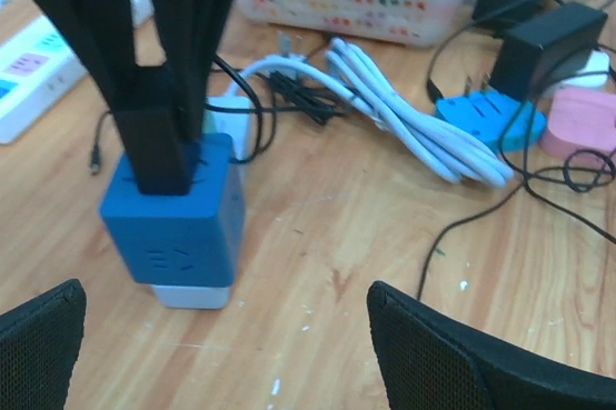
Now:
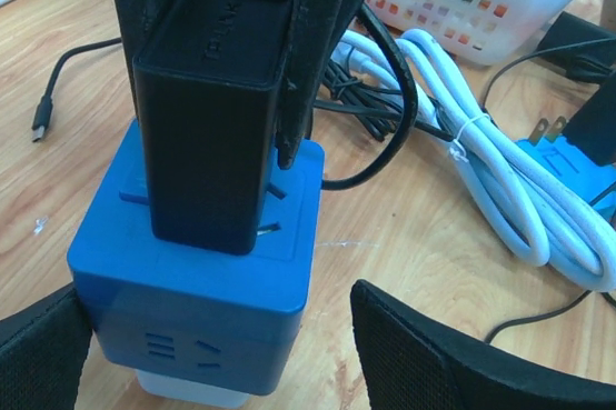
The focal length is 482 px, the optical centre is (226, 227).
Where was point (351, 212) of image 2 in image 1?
[332, 176]
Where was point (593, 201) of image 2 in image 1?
[505, 128]
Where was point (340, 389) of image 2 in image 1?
[336, 285]
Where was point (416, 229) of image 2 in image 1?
[381, 178]
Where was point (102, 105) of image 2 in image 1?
hidden
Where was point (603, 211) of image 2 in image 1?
[521, 133]
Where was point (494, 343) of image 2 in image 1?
[443, 239]
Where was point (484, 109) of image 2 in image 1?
[429, 79]
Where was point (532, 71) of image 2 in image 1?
[469, 39]
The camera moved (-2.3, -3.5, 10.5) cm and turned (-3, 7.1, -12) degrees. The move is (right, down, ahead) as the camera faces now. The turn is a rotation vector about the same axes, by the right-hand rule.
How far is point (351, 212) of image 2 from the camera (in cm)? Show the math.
Match in image 1: (332, 176)
Lens distortion: small
Without the rotation = (332, 176) rotated by (3, -7.1, 12) degrees = (282, 168)
Disparity in x = 282 - 351 = -69 px
Pixels from centre = 282 - 226 = 56 px
Depth = (focal length × move right - pixels from centre × move ahead) / disparity = (482 × (-2.3) - 56 × 10.5) / (-69) = (-1108.6 - 588) / (-69) = -1696.6 / (-69) = 24.6 cm
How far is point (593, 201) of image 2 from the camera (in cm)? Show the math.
Match in image 1: (505, 128)
Lens distortion: small
Without the rotation = (505, 128) rotated by (3, -7.1, 12) degrees = (448, 160)
Disparity in x = 448 - 593 = -145 px
Pixels from centre = 448 - 226 = 222 px
Depth = (focal length × move right - pixels from centre × move ahead) / disparity = (482 × (-2.3) - 222 × 10.5) / (-145) = (-1108.6 - 2331) / (-145) = -3439.6 / (-145) = 23.7 cm
